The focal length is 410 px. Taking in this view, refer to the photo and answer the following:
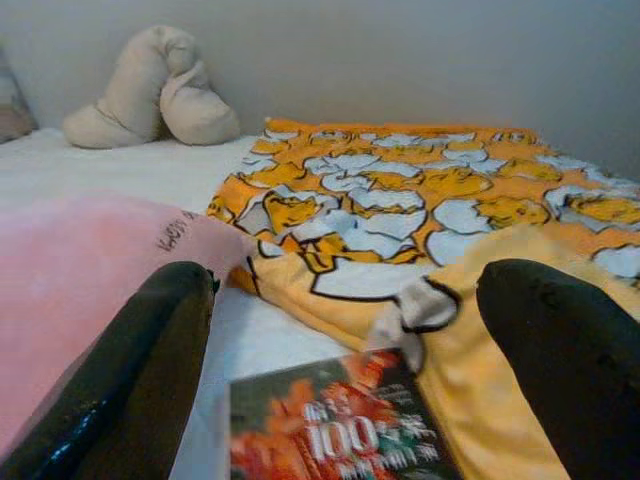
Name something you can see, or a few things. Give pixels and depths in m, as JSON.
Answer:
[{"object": "book", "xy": [340, 429], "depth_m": 0.264}]

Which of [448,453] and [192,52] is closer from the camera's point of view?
[448,453]

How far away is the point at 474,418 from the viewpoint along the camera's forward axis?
255mm

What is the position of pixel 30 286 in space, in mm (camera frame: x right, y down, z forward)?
(-162, 27, 227)

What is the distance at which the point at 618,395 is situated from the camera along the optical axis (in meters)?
0.061

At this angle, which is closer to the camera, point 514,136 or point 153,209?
point 153,209

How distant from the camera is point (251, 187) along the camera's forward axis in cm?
72.6

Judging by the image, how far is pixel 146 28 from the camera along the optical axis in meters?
1.039

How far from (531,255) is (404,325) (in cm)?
10.9

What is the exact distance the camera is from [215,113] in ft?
3.421

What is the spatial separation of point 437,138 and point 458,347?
0.854 m

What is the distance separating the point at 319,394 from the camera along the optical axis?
289 millimetres

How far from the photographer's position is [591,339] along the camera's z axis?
2.62 inches

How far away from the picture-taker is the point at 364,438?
0.258 meters

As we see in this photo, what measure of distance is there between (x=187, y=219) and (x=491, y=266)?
309 millimetres

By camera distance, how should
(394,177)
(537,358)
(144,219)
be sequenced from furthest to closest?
(394,177), (144,219), (537,358)

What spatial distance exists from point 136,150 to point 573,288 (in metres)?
1.089

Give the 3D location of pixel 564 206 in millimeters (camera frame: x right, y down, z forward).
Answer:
(384, -50, 632)
